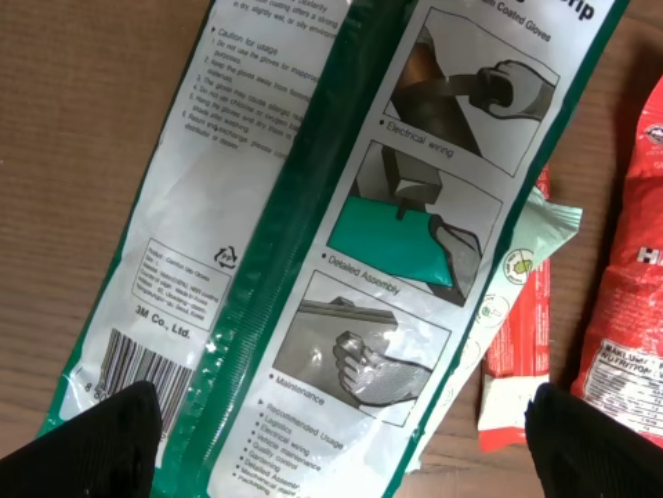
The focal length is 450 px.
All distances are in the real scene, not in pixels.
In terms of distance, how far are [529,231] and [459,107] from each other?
50 mm

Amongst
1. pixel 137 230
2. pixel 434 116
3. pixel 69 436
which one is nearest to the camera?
pixel 69 436

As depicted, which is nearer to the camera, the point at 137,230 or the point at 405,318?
the point at 405,318

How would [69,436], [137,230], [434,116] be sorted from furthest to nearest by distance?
[137,230]
[434,116]
[69,436]

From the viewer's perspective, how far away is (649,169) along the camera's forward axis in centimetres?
16.5

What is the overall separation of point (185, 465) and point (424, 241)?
116 millimetres

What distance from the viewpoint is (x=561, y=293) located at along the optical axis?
19.0 cm

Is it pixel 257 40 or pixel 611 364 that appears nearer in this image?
pixel 257 40

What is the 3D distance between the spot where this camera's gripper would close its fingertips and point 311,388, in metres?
0.058

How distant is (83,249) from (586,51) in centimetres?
19.7

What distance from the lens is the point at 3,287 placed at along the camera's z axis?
180 millimetres

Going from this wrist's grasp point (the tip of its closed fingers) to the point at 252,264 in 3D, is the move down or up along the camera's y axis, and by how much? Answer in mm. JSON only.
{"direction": "up", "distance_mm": 29}

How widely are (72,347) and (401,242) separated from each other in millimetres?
140

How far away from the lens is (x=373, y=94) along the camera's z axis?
143 millimetres

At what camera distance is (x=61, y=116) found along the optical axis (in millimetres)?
173

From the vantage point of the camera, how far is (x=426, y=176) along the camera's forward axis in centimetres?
14.4

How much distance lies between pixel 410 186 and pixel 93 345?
0.135m

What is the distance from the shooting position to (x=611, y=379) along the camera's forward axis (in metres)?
0.170

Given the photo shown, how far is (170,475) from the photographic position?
6.41 inches

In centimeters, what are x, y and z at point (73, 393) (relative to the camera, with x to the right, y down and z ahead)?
(-10.1, 5.7, 17.7)

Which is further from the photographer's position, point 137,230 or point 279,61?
point 137,230

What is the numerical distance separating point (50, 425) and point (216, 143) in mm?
136

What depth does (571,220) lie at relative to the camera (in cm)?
16.8

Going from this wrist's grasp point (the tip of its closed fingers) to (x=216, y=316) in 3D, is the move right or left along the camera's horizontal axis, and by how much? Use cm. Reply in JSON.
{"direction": "left", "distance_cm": 4.0}

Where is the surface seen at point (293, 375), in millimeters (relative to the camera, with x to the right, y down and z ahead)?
(-13, 43, 152)

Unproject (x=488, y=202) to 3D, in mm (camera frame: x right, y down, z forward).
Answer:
(51, -15, 146)

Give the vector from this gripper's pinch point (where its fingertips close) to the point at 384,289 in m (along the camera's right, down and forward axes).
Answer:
(0.016, -0.021, 0.051)
